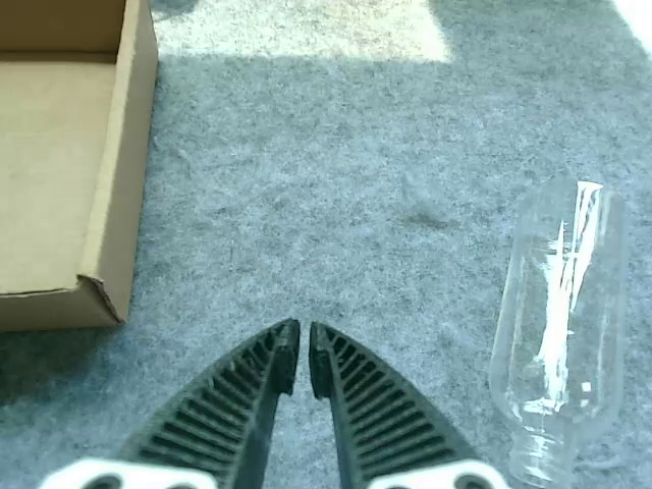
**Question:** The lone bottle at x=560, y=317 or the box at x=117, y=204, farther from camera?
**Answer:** lone bottle

